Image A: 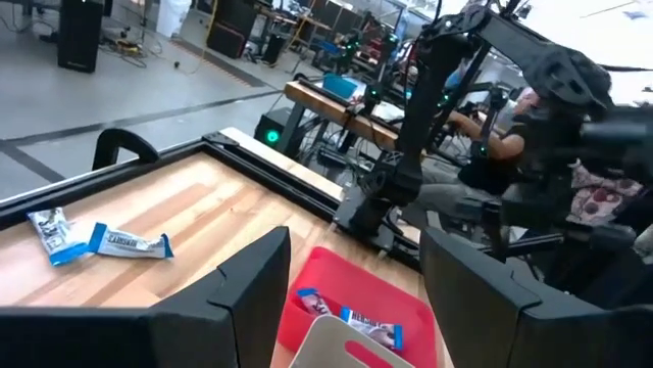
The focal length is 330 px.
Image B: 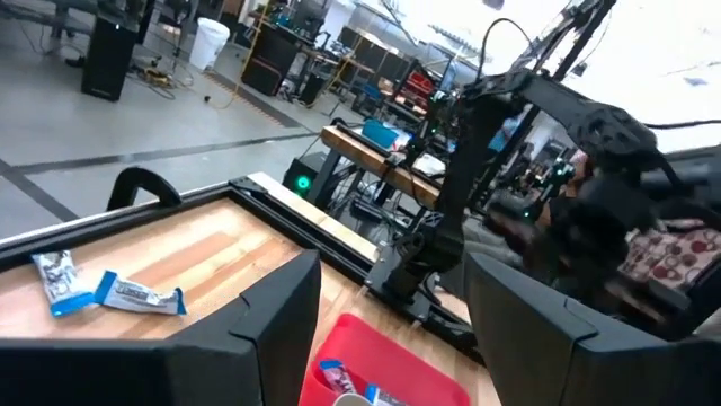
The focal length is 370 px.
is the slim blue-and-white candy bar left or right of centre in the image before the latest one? Left
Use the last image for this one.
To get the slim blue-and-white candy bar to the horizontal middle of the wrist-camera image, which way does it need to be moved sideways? Right
